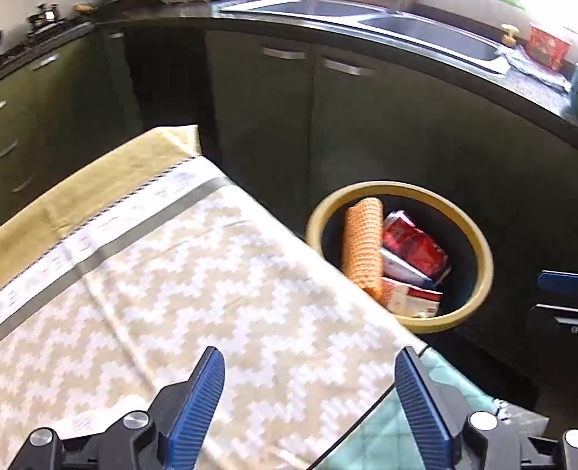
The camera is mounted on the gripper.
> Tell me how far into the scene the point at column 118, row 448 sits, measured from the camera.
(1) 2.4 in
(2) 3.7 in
1
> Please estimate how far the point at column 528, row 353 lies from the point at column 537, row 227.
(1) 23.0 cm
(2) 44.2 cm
2
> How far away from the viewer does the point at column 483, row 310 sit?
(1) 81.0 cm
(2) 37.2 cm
1
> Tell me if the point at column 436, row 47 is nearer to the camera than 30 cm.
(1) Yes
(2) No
2
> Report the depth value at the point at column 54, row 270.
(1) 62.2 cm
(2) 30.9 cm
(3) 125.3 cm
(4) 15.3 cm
2
